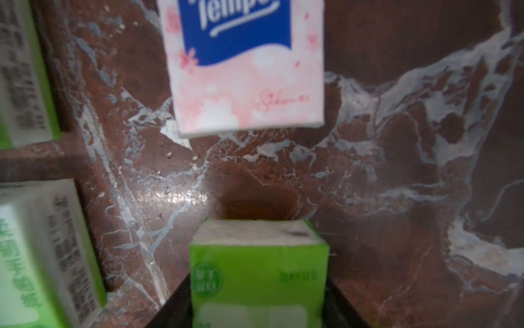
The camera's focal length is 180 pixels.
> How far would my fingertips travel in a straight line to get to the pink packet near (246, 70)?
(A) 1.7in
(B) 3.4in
B
